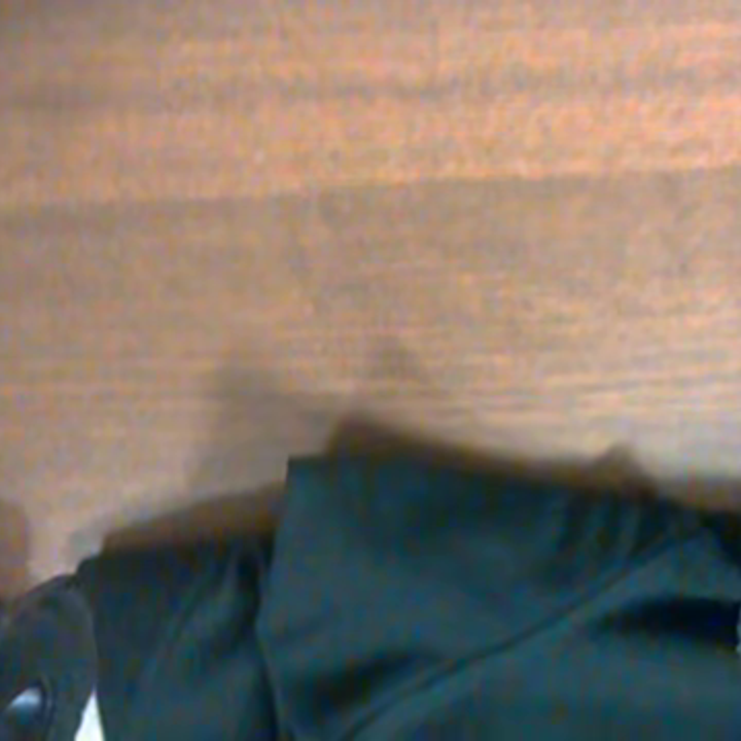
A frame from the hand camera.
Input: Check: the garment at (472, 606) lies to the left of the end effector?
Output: no
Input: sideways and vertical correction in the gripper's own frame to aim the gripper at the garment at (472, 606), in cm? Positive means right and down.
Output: 2.0, 12.0
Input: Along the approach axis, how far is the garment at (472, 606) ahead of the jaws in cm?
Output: 11.9
